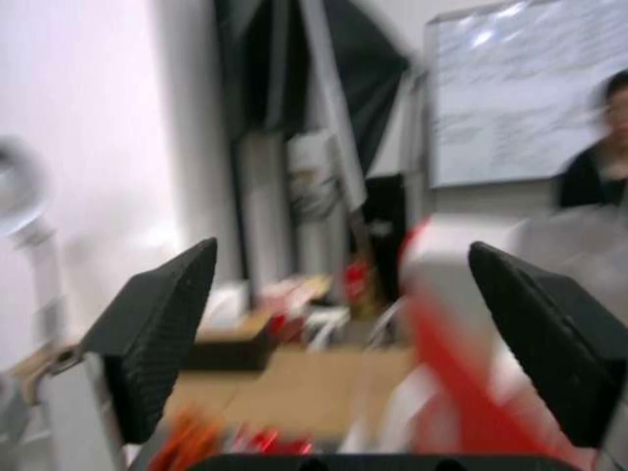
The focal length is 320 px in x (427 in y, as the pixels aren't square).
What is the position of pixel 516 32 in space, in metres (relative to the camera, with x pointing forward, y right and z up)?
(2.055, 1.322, 0.998)

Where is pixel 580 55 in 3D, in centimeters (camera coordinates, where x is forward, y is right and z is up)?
(199.3, 168.7, 85.6)

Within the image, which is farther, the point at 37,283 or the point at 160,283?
the point at 37,283

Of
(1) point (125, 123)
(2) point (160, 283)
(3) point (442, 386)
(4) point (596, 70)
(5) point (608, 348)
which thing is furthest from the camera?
(4) point (596, 70)

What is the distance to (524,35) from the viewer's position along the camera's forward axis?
2048mm

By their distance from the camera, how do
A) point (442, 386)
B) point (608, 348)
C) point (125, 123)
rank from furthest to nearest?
point (125, 123) > point (442, 386) > point (608, 348)

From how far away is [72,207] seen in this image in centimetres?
87.6

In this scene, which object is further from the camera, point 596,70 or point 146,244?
point 596,70

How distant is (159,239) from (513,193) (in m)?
2.459

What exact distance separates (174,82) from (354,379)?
64.4 cm

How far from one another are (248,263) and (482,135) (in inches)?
75.38

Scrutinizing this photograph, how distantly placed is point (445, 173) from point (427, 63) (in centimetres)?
60.3

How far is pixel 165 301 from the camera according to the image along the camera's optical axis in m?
0.086

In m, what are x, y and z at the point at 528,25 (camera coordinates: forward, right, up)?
(2.034, 1.389, 1.023)

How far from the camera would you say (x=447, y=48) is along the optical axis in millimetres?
2171

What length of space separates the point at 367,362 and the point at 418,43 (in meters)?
2.066

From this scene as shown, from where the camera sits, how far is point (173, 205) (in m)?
0.797

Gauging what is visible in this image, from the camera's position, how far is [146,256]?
2.762 ft

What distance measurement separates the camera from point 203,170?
82.4cm

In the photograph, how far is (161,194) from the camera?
2.619 feet

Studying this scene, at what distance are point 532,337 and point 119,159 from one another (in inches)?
36.54

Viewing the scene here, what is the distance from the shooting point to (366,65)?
3.815 ft

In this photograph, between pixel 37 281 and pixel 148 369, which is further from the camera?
pixel 37 281
